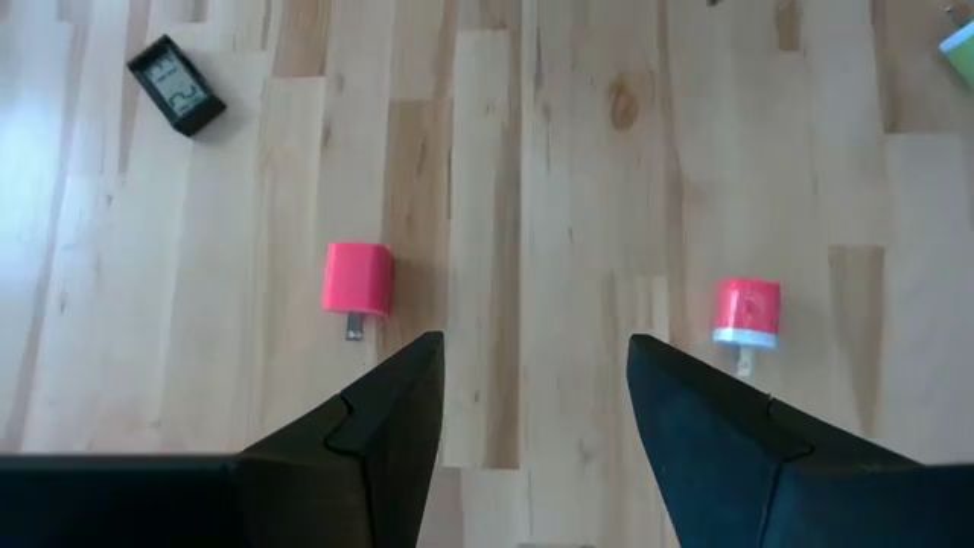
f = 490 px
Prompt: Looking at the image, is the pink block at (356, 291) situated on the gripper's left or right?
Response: Left

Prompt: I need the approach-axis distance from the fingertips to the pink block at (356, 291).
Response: Approximately 15.6 centimetres

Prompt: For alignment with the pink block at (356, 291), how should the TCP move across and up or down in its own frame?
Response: 8.4 centimetres left, 4.5 centimetres down

